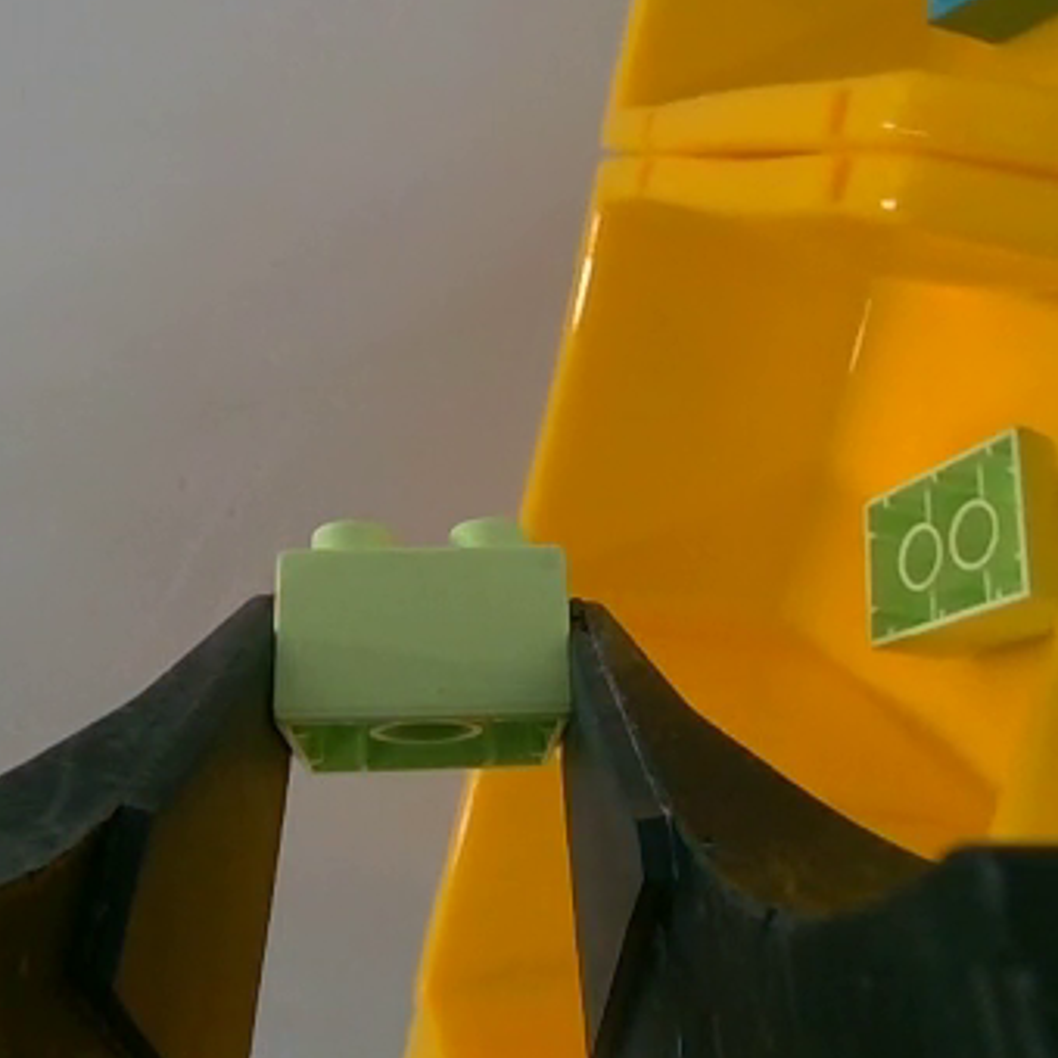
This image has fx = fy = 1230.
Question: Which way does the flat brick seen at (969,543) need to move relative to the camera to reach the small two-stud brick seen at (421,648), farther or closer? Return JSON.
Answer: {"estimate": "closer"}

Question: With the flat brick seen at (969,543) as the reference, is the small two-stud brick seen at (421,648) to its left or right in the image? Return JSON.
Answer: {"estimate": "left"}

Question: Is the small two-stud brick seen at (421,648) wider than 2 centimetres across? Return JSON.
Answer: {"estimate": true}

